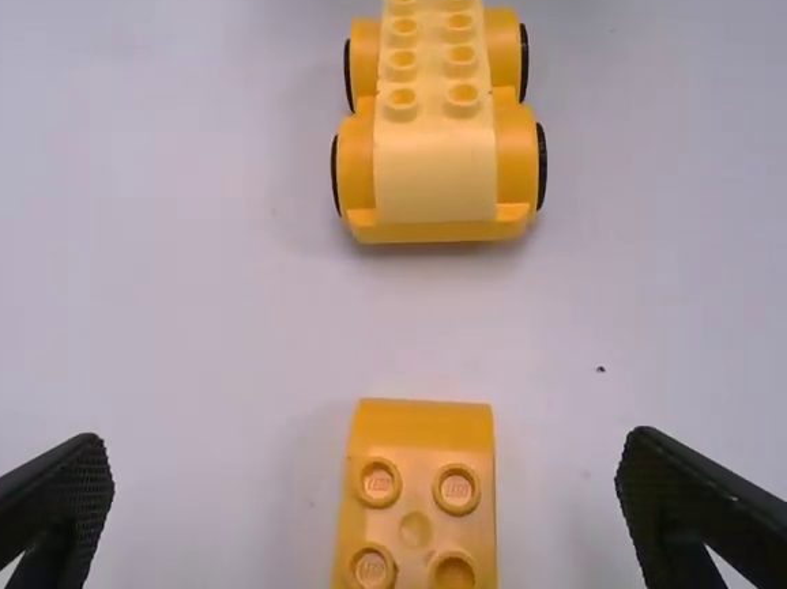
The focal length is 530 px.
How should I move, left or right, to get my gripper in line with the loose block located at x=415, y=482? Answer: right
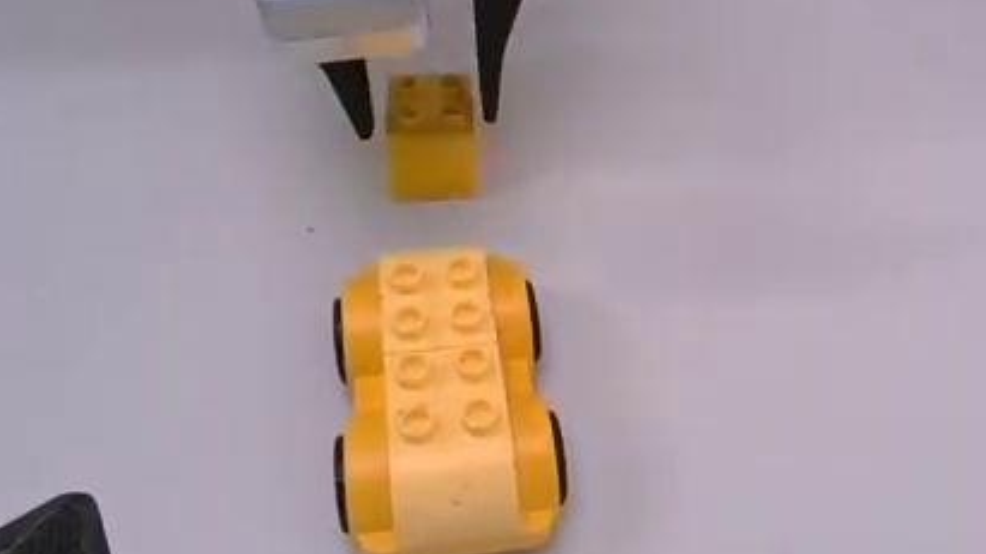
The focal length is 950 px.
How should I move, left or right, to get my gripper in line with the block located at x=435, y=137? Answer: left
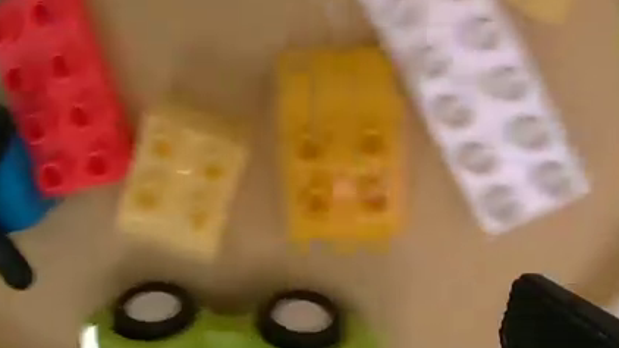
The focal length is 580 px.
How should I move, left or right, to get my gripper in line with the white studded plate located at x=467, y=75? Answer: right
